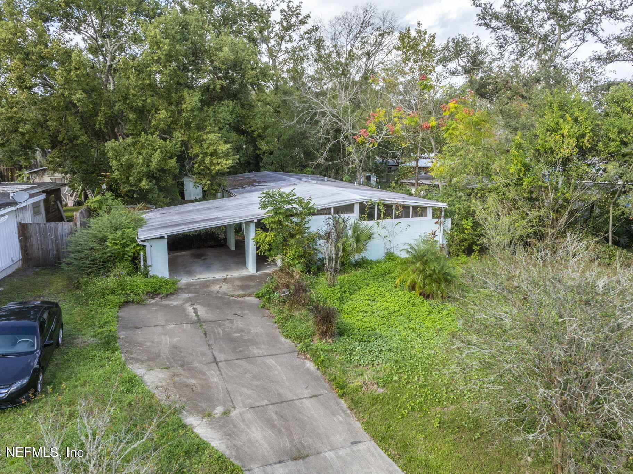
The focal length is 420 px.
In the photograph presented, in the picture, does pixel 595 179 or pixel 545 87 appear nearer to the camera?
pixel 595 179

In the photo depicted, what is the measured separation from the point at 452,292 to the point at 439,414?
5.42 metres

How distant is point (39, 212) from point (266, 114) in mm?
14313

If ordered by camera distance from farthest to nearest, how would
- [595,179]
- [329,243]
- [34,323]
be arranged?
1. [595,179]
2. [329,243]
3. [34,323]

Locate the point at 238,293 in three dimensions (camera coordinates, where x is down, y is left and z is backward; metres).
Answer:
(1.76, 2.41, -12.96)

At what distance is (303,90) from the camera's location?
28.5 meters

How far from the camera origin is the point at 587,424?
5.40 m

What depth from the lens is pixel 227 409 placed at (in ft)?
24.0

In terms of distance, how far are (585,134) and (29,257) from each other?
68.6ft

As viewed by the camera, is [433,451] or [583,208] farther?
[583,208]

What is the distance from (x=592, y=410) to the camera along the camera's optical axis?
557 centimetres

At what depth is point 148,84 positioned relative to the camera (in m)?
19.2

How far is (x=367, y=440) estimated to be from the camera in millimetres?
6746

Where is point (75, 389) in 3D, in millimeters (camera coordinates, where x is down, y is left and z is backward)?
(2738, 4325, -7546)

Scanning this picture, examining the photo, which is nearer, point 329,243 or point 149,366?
point 149,366

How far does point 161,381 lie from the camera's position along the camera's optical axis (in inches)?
317

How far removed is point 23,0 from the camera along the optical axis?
1815 cm

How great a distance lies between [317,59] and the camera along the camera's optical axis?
3303 cm

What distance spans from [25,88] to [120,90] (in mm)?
3630

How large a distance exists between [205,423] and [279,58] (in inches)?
1367

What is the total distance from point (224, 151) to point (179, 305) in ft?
34.7

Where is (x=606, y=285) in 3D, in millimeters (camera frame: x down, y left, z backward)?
(670, -3967, -5731)

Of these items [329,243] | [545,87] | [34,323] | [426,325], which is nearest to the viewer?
[34,323]
